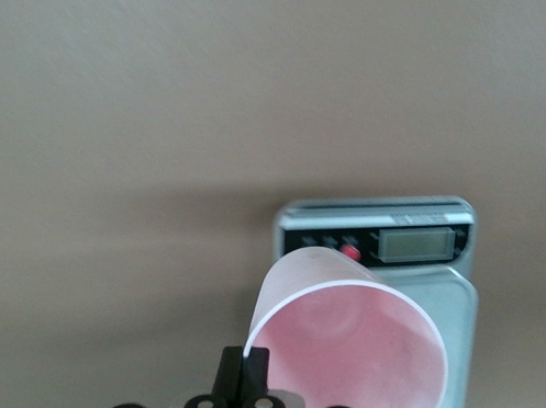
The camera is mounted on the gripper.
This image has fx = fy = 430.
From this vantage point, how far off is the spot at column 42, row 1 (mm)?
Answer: 252 millimeters
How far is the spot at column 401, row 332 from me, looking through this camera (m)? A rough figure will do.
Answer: 0.19 meters
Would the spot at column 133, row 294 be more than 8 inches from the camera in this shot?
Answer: yes
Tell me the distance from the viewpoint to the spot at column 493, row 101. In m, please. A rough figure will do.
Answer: 0.31 meters
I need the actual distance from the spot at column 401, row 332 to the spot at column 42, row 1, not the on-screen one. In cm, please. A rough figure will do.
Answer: 27 centimeters
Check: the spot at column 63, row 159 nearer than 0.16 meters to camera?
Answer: no
